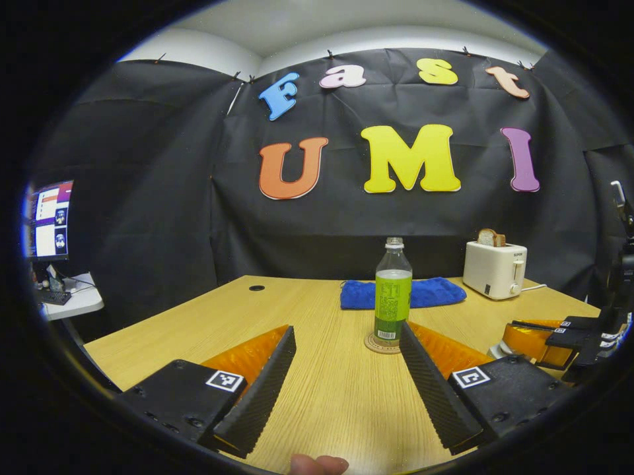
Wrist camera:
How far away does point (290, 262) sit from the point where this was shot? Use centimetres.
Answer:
76.7 centimeters.
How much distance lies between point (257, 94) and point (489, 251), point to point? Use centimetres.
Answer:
131.3 centimeters.
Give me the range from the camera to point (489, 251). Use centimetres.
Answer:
40.6 centimeters.
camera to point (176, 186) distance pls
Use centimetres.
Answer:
74.3 centimeters.
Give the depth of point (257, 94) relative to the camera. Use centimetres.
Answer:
87.6 centimeters.
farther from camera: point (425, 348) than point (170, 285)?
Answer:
Nope.
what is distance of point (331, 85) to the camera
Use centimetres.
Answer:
73.6 centimeters.
